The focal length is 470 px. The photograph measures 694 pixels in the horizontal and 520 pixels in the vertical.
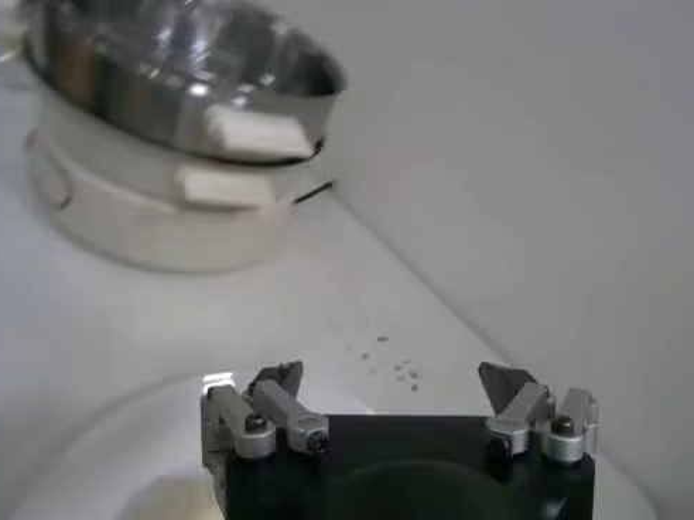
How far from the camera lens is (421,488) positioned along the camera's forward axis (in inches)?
5.04

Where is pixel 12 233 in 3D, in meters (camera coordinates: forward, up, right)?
(0.470, 0.025, -0.325)

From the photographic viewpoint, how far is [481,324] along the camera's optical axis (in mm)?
639

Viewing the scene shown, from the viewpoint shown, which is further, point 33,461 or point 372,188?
point 372,188

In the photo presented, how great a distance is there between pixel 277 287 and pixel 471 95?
0.34 meters

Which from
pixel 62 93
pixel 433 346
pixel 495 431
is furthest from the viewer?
pixel 433 346

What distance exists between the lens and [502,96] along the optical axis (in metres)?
0.57

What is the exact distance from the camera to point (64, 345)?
392 mm

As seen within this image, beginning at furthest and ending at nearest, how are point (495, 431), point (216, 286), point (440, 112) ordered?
1. point (440, 112)
2. point (216, 286)
3. point (495, 431)

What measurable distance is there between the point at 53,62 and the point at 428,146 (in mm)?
436

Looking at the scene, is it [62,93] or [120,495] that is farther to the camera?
[62,93]

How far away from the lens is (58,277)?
1.469 feet

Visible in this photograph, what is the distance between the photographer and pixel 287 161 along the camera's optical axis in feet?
1.46

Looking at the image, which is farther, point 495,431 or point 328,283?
point 328,283

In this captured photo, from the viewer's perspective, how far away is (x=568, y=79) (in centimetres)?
51.7

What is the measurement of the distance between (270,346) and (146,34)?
0.41m

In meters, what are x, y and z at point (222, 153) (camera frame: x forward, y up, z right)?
(0.402, 0.090, -0.104)

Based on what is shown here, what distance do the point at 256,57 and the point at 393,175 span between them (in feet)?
0.80

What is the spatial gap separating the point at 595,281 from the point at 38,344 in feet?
1.84

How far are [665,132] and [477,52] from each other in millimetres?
238

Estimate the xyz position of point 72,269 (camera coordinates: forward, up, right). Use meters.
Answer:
(0.461, -0.009, -0.263)

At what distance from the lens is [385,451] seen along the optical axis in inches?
5.82

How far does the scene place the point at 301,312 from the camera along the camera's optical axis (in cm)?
53.7
